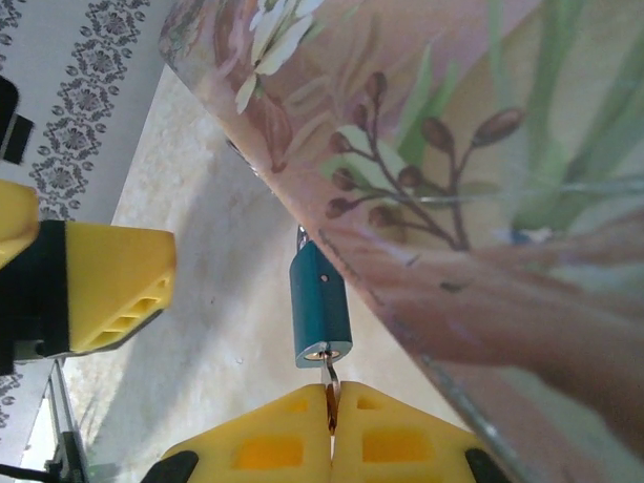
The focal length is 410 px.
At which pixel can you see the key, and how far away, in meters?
[330, 385], 0.088 meters

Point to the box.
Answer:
(493, 151)

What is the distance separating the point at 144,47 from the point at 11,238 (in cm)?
63.4

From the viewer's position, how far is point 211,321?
0.846ft

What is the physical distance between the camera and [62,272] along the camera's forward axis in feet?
0.580

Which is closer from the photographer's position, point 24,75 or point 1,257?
point 1,257

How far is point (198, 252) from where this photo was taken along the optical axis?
0.305m

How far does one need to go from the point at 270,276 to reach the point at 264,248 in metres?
0.020

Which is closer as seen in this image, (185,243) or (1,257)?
(1,257)

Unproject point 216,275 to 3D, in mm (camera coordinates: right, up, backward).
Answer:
(-69, -22, -270)

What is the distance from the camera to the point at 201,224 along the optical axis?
31.4cm

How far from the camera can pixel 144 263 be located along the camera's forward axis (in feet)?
0.538

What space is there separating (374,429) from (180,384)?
0.754 ft

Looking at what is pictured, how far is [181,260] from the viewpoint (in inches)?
12.86

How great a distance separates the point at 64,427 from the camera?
1.512 ft

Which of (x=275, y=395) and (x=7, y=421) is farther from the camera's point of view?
(x=7, y=421)

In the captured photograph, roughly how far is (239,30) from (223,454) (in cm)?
9.5

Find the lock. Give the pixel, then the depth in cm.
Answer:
(322,310), 8.6 cm

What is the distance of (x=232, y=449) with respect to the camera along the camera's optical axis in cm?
6.5

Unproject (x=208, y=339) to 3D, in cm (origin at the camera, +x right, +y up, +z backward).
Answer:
(-7.0, -6.1, -25.5)
